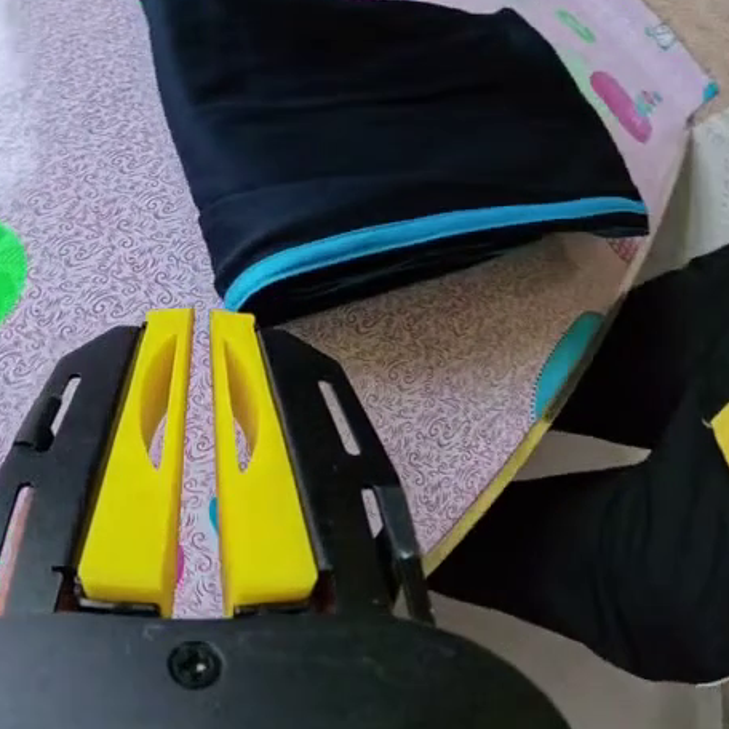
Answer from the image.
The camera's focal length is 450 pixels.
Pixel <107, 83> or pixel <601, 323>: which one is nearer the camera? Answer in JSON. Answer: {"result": "pixel <107, 83>"}
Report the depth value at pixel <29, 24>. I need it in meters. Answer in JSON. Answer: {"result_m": 0.242}
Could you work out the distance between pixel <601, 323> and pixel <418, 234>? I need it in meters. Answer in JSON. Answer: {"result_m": 0.235}
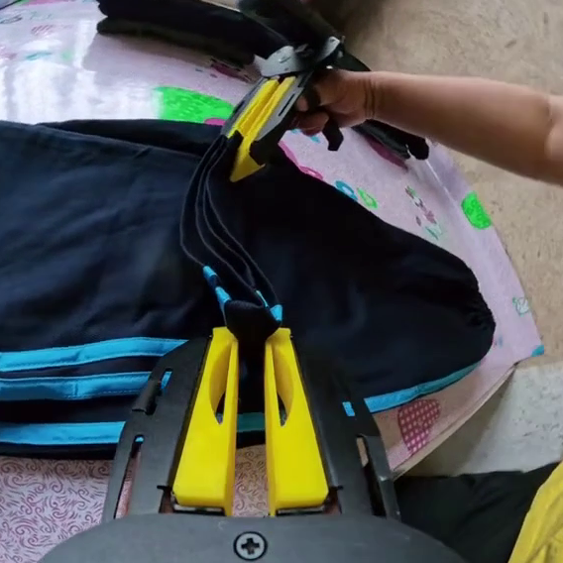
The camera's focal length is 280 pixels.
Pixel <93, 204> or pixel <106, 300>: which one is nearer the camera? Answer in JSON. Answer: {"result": "pixel <106, 300>"}
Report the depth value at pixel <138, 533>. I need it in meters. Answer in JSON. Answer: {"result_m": 0.036}
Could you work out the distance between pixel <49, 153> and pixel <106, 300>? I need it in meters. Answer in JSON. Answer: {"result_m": 0.173}
